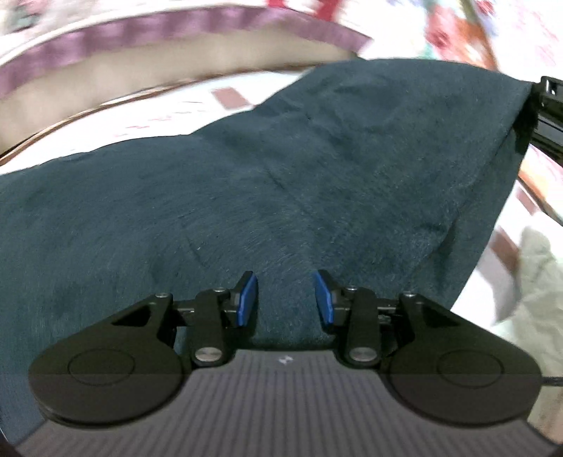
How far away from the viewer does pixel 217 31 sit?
11.91 inches

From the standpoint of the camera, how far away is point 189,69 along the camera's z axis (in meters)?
0.336

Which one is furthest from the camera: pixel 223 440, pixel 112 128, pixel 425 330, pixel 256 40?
pixel 256 40

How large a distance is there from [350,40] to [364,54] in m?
0.049

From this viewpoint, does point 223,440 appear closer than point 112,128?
Yes

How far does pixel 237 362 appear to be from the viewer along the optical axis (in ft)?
0.194

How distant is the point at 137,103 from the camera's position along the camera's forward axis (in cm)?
32.2

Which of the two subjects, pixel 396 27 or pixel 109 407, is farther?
pixel 396 27

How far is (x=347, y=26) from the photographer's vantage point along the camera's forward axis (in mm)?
401

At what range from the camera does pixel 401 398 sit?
0.043 meters

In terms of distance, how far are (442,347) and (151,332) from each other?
8.3cm

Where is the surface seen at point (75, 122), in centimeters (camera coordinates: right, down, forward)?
(-30.6, -14.2, 28.0)

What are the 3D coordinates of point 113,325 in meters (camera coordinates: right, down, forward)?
(-0.052, 0.033, 0.064)

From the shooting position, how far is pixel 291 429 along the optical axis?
0.039 m

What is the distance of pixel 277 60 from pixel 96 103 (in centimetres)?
31.0

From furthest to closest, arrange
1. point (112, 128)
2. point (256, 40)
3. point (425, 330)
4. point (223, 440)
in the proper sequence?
point (256, 40), point (112, 128), point (425, 330), point (223, 440)

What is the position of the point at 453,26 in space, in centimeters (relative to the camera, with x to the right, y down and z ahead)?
(38.0, -43.0, 37.2)

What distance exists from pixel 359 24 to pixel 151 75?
39.7cm

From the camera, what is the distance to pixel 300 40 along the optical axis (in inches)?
14.98

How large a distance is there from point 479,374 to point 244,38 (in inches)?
17.60

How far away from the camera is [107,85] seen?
274 mm

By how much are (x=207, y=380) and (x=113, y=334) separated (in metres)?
0.034
